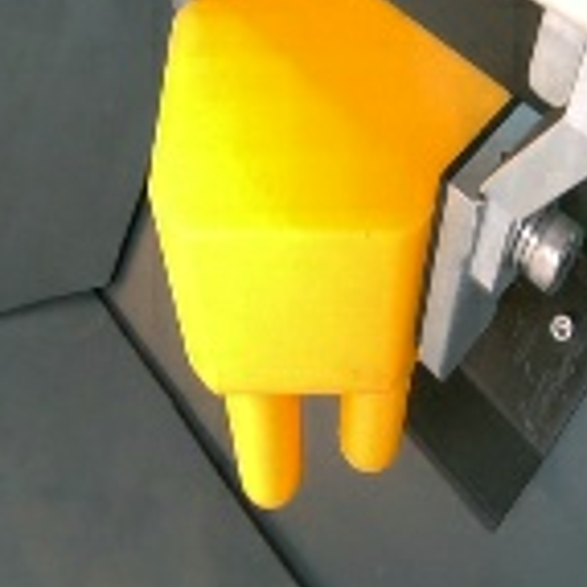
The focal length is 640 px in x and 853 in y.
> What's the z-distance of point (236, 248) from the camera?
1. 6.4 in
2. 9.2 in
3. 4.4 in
3
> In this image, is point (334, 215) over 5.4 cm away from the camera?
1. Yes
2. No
1
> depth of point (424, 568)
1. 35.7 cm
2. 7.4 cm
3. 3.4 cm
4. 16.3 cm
1
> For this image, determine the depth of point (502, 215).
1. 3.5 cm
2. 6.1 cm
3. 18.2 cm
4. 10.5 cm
4
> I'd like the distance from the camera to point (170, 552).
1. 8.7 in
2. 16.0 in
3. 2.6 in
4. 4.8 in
2
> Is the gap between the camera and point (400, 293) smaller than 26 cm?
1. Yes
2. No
1
